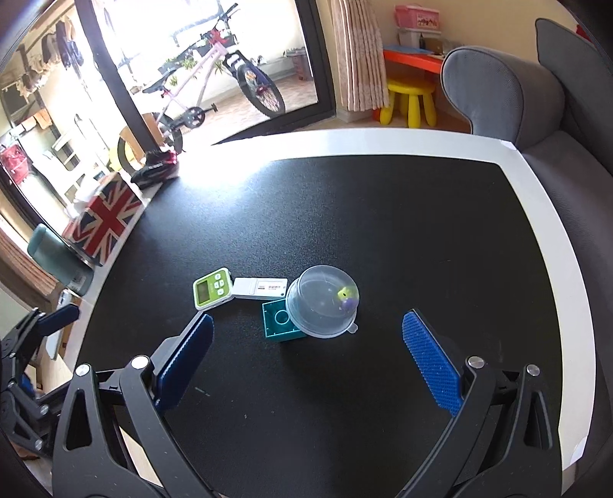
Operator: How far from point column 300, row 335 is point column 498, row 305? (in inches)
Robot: 7.4 inches
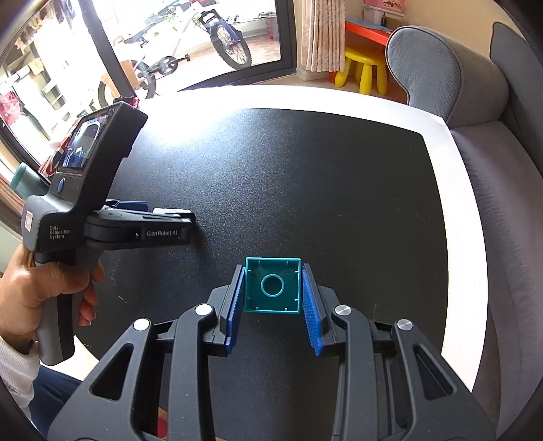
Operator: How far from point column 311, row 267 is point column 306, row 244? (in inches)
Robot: 0.9 inches
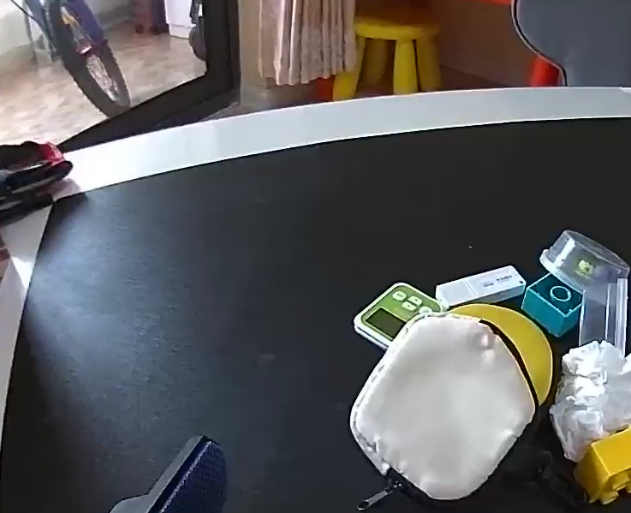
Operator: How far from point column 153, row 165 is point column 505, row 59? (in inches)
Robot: 57.1 inches
